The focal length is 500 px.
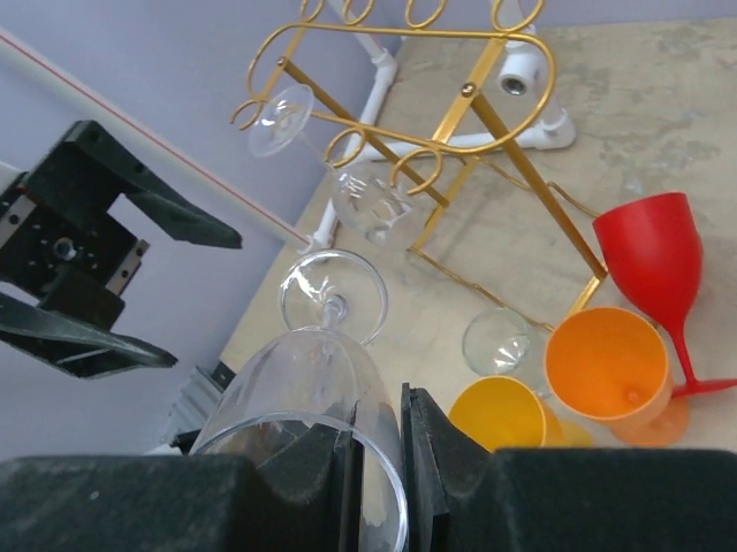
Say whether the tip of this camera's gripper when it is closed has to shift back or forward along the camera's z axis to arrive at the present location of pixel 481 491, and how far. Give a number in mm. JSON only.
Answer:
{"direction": "back", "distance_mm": 116}

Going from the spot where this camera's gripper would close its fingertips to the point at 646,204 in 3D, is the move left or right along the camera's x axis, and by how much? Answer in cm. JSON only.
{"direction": "right", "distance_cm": 23.1}

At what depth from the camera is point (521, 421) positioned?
42.6cm

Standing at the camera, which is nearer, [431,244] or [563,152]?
[563,152]

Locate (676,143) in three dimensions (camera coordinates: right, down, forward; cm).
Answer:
(34.8, -15.0, 54.6)

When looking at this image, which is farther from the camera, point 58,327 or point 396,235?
point 396,235

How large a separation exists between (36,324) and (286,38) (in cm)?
68.1

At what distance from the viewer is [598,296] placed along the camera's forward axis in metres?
0.529

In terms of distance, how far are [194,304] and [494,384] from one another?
617 mm

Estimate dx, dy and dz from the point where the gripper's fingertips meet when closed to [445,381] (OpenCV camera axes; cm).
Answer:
(8.8, 10.0, 45.5)

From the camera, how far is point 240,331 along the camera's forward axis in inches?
34.72

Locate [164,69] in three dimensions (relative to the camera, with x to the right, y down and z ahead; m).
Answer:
(-0.292, -0.295, 0.728)

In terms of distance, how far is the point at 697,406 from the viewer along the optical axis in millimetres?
435

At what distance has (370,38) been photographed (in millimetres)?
860

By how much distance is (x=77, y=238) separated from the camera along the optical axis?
1.111ft

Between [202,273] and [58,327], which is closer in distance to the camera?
[58,327]

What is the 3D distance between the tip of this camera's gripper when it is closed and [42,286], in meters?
0.278

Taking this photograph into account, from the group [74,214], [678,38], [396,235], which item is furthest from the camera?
[678,38]

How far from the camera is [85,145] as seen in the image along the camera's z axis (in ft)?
1.054

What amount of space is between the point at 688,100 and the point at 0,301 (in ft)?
2.209

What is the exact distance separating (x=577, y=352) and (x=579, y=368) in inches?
0.53

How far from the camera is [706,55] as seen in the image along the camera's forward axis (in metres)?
0.567

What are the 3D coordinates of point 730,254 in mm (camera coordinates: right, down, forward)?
(354, -21, 468)

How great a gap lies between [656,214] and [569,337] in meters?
0.136

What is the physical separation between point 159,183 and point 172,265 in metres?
0.511

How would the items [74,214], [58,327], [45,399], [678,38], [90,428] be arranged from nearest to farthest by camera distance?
1. [58,327]
2. [74,214]
3. [678,38]
4. [45,399]
5. [90,428]

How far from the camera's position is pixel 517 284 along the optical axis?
0.596 meters
